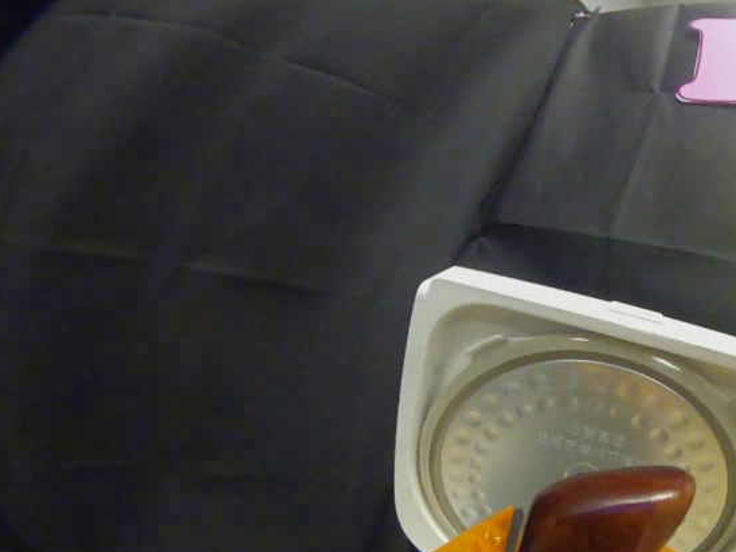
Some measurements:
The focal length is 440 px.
what depth is the lid at 613,429 at
I need it in centimetres. No need to be exact. Tell me briefly.
That's 17 cm.
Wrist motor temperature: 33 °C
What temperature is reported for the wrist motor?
The wrist motor temperature is reported as 33 °C.
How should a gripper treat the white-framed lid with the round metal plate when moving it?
Hold its outer rim and move gently.
What depth would a depth sensor at the camera report for point 194,392, in centimetres? No need to be exact. Tell me briefly.
Around 94 cm.
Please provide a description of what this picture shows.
A white-framed lid with a round, dimpled metal inner plate stands open against a creased black backdrop, with glossy reddish-brown and orange objects in front of it and part of a pink item at the upper right.
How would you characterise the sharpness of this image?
Somewhat soft, with limited fine detail.
